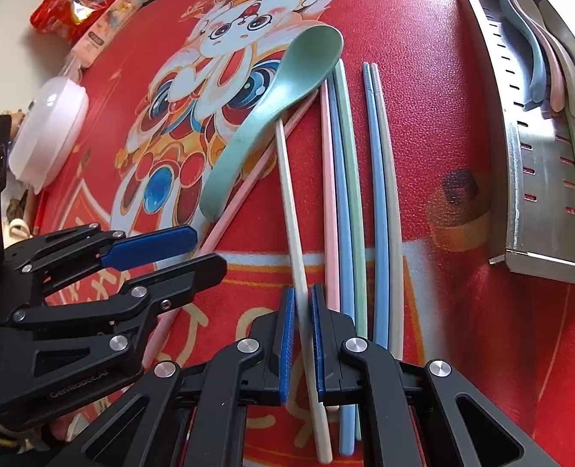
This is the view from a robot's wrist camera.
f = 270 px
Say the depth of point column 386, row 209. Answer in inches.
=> 4.8 inches
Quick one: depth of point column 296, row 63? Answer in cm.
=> 14.5 centimetres
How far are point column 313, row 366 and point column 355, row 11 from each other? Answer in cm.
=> 26.3 centimetres
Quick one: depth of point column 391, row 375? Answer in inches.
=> 2.4 inches
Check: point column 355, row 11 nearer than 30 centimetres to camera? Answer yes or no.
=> yes
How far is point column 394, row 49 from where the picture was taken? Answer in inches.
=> 5.6 inches
